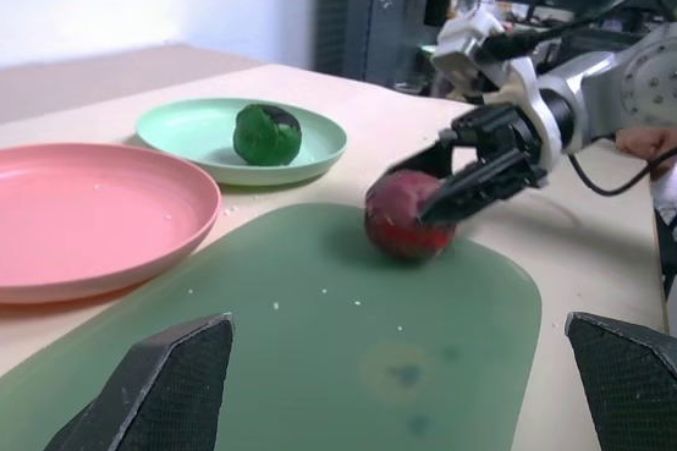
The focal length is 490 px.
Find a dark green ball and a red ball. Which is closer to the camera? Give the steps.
Dark green ball: pixel (268, 133), depth ≈ 40.8 cm
Red ball: pixel (396, 199), depth ≈ 29.5 cm
Comparison: 29.5 < 40.8
Answer: red ball
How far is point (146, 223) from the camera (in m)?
0.331
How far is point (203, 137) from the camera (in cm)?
47.3
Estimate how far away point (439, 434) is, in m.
0.214
